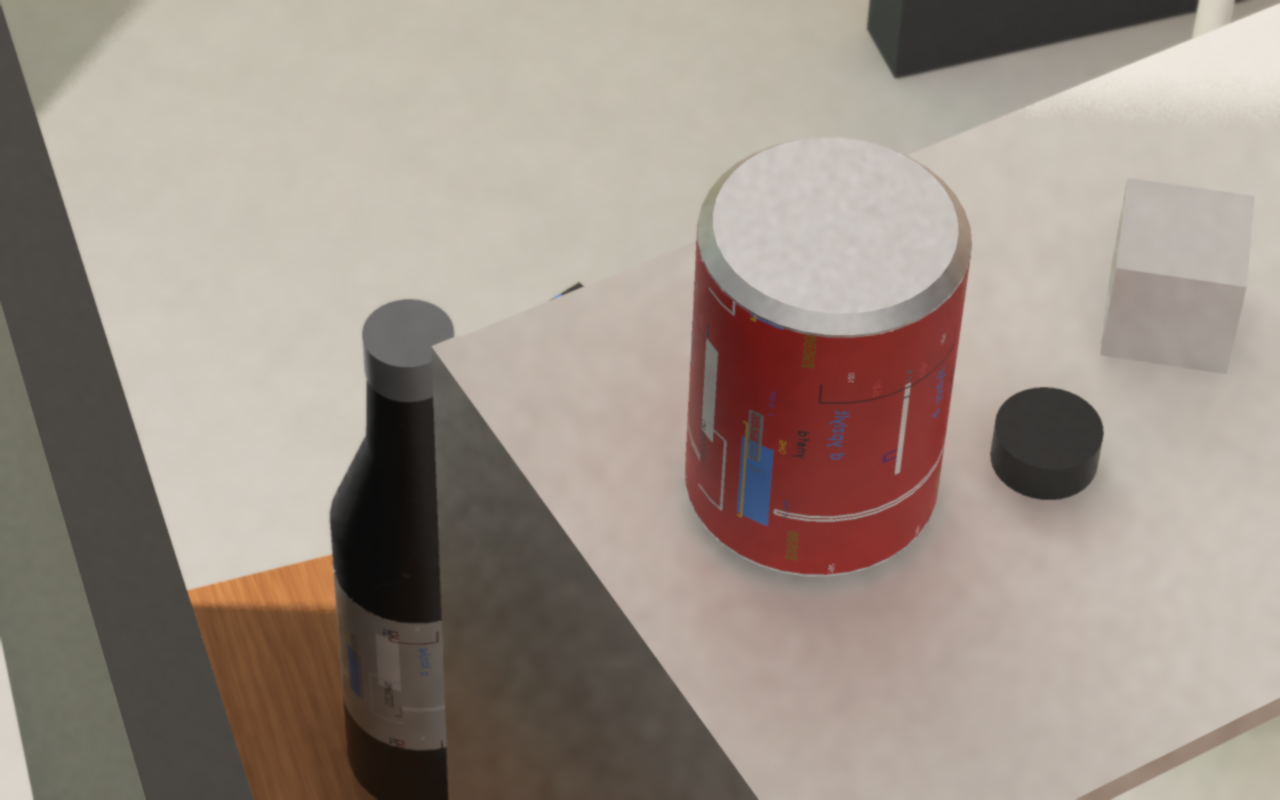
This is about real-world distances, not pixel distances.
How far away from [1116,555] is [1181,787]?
11.87 inches

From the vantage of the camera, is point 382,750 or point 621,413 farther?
point 382,750

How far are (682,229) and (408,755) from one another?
5.078 feet

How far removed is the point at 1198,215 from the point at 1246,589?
0.118 metres

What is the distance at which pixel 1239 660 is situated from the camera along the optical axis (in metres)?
0.936

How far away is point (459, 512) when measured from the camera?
104.6 centimetres

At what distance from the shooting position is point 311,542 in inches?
98.53

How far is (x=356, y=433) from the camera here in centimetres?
257.5

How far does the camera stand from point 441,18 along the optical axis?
2889mm

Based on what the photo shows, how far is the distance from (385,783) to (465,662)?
0.140 meters

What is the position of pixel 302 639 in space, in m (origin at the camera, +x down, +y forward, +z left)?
(0.093, 1.286, 0.130)

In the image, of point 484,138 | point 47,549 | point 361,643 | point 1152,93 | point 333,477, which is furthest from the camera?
point 484,138

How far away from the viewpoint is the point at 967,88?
9.336ft

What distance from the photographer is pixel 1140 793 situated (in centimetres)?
123.5

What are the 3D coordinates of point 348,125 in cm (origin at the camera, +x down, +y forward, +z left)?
(-23.1, 279.9, 24.5)

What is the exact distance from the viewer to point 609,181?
276.2cm

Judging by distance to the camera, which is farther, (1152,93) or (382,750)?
(382,750)

